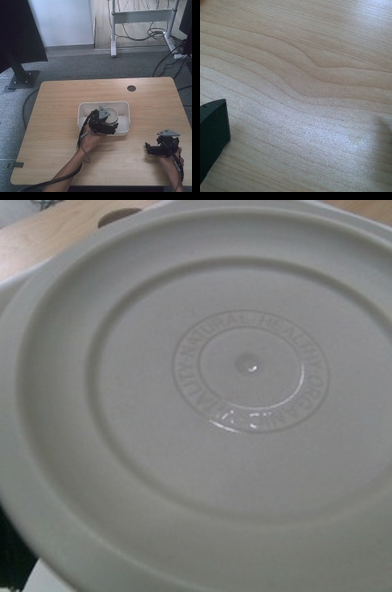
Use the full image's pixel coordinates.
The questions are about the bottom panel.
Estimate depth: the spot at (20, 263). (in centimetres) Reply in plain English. From where the picture was taken, the spot at (20, 263) is about 29.5 cm away.
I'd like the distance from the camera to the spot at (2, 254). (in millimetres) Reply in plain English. The range from the camera to the spot at (2, 254) is 303 mm.
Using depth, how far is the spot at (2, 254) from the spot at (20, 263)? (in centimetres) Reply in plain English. Going straight from the spot at (2, 254) to the spot at (20, 263) covers 2.4 cm.
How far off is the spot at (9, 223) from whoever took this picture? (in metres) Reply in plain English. In camera coordinates, the spot at (9, 223) has a depth of 1.562 m.
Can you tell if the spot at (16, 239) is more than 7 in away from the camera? Yes
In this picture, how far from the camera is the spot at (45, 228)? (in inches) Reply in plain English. Seen from the camera, the spot at (45, 228) lies at a depth of 12.8 in.
